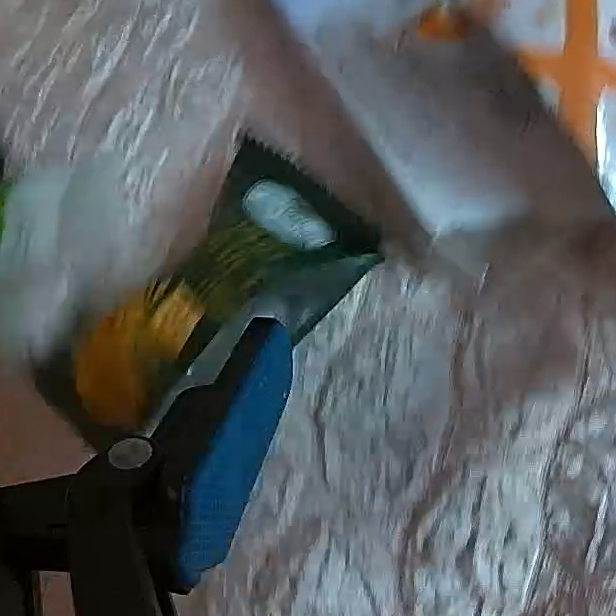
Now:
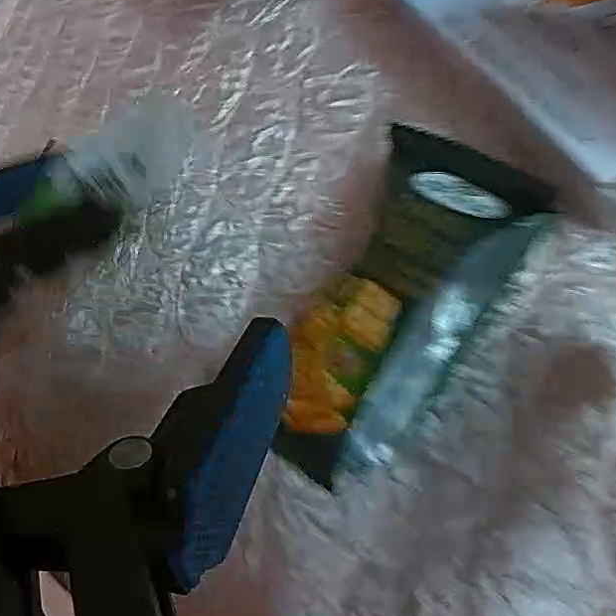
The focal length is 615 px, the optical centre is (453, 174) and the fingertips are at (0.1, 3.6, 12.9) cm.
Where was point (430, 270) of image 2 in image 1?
[245, 288]
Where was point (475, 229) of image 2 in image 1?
[297, 258]
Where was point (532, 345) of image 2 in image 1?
[342, 380]
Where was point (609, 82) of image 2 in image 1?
[463, 128]
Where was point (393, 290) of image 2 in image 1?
[206, 301]
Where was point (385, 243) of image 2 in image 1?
[209, 252]
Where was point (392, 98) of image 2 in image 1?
[250, 104]
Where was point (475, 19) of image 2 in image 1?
[346, 38]
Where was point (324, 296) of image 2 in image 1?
[141, 300]
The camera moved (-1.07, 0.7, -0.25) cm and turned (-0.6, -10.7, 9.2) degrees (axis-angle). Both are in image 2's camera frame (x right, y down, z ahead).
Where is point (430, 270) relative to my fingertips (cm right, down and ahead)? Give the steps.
In image 1: (245, 288)
Lens distortion: too large to triangulate
Depth by eye ~ 13.0 cm
Right of the camera = (x - centre x) * depth / focal length = (430 - 453) * 13.0 / 615 = -0.5 cm
Down from the camera = (y - centre y) * depth / focal length = (270 - 174) * 13.0 / 615 = 2.0 cm
Offset = (right, down, depth) - fingertips = (-0.5, 2.0, 13.0) - (0.1, 3.6, 12.9) = (-0.6, -1.6, 0.1) cm
Between the fingers? maybe
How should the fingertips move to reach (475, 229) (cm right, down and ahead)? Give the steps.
In image 1: (297, 258)
Lens distortion: too large to triangulate
Depth by eye ~ 13.3 cm
Right of the camera = (x - centre x) * depth / focal length = (475 - 453) * 13.3 / 615 = 0.5 cm
Down from the camera = (y - centre y) * depth / focal length = (229 - 174) * 13.3 / 615 = 1.2 cm
Offset = (right, down, depth) - fingertips = (0.5, 1.2, 13.3) - (0.1, 3.6, 12.9) = (0.4, -2.4, 0.4) cm
Between the fingers? no
